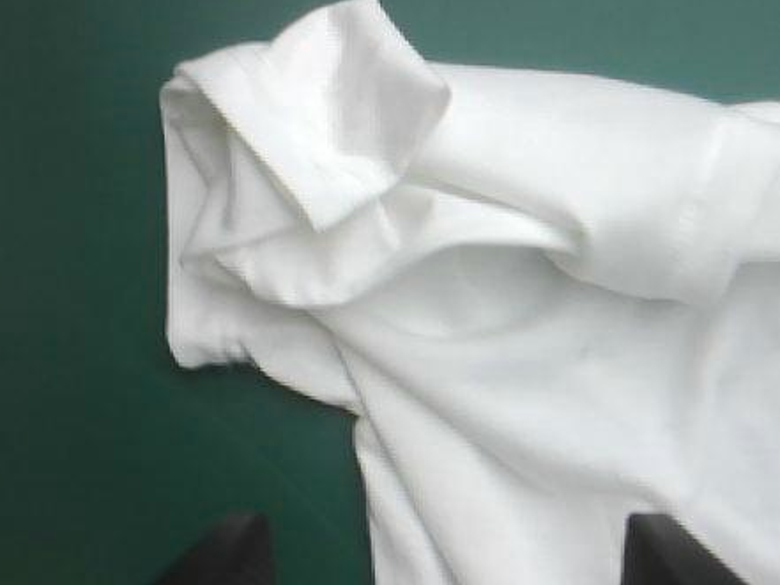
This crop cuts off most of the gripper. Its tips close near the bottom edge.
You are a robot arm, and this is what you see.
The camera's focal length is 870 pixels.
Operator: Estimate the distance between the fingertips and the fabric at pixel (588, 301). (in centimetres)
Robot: 18.8 cm.
